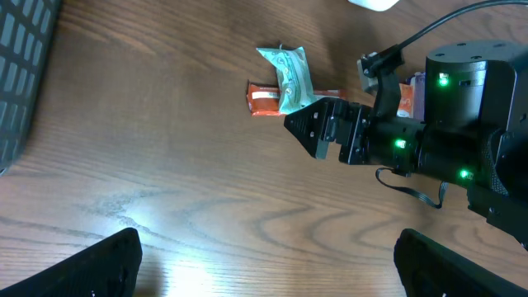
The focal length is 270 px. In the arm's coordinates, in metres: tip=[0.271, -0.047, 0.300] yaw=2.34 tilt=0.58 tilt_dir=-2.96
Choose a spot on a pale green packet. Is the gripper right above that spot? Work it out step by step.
Pale green packet: at (289, 61)
Where the gripper would land: (191, 175)
Gap right in the image ≈ 0.128 m
Gap up in the image ≈ 0.164 m
Image right, in the arm's axes = (cos(yaw), sin(yaw)) = (cos(2.34), sin(2.34)) = (-0.696, 0.718)
Image up, in the arm's axes = (-sin(yaw), cos(yaw)) = (-0.718, -0.696)
Move = gap right × image right + gap up × image up = 0.128 × (-0.696, 0.718) + 0.164 × (-0.718, -0.696) = (-0.207, -0.022) m
New position = tip + move = (0.271, -0.047) + (-0.207, -0.022) = (0.064, -0.069) m
Distance to move = √((-0.207)² + (-0.022)²) = 0.208 m
Lined up (within 0.02 m)? 0.208 ≥ 0.02, so no
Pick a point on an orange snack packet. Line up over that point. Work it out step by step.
Orange snack packet: at (262, 96)
Where the gripper would land: (191, 175)
Gap right in the image ≈ 0.100 m
Gap up in the image ≈ 0.118 m
Image right, in the arm's axes = (cos(yaw), sin(yaw)) = (cos(2.34), sin(2.34)) = (-0.696, 0.718)
Image up, in the arm's axes = (-sin(yaw), cos(yaw)) = (-0.718, -0.696)
Move = gap right × image right + gap up × image up = 0.100 × (-0.696, 0.718) + 0.118 × (-0.718, -0.696) = (-0.154, -0.010) m
New position = tip + move = (0.271, -0.047) + (-0.154, -0.010) = (0.117, -0.057) m
Distance to move = √((-0.154)² + (-0.010)²) = 0.154 m
Lined up before moving (within 0.02 m)? 0.154 ≥ 0.02, so no
